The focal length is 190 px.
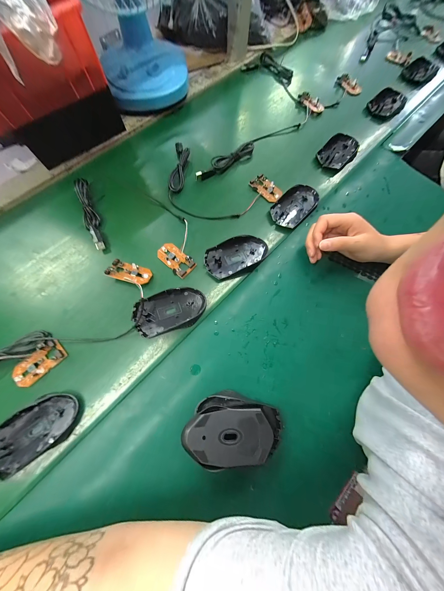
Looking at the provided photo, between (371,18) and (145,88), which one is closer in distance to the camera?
(145,88)

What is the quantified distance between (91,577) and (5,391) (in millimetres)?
260

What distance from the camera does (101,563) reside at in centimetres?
16.1

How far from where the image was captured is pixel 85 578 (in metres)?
0.15

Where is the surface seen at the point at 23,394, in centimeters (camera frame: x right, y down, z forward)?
(-28.3, 14.2, 27.3)

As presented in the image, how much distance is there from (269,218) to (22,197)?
479mm

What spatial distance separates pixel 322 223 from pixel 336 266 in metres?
0.10

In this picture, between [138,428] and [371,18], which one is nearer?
[138,428]

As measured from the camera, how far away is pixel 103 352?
0.30m

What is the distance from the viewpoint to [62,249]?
0.34 metres

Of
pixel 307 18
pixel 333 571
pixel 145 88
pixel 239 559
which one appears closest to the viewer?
pixel 333 571

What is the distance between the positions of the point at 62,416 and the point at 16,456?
0.214 feet

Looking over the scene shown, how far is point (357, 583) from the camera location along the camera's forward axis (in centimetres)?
11.2

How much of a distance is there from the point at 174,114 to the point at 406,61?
64.6 cm

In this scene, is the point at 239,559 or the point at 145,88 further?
the point at 145,88

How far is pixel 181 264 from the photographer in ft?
1.10

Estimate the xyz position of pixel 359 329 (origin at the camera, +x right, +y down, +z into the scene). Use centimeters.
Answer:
(21.3, 5.3, 29.7)

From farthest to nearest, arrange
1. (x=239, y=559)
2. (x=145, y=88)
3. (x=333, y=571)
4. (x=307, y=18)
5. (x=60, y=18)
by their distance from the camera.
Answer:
(x=307, y=18), (x=145, y=88), (x=60, y=18), (x=239, y=559), (x=333, y=571)

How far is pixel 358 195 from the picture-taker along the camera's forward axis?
0.39 m

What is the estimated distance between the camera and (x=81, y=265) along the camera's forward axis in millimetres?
331

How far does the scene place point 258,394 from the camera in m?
0.27

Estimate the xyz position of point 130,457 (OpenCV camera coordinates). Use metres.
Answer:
(-0.117, 0.208, 0.246)

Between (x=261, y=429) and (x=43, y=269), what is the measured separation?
1.388 feet
